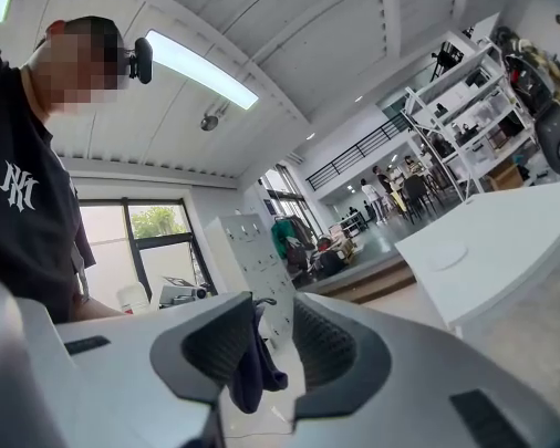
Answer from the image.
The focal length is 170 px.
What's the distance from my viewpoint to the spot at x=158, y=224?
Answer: Around 2220 mm.
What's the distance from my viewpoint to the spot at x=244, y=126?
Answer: Around 2323 mm.
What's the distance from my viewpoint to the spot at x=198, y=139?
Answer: Around 2109 mm.
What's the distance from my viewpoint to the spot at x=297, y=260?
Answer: Around 3475 mm.
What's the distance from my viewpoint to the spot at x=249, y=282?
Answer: Around 2149 mm.
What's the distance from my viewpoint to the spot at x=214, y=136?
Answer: Around 2207 mm.
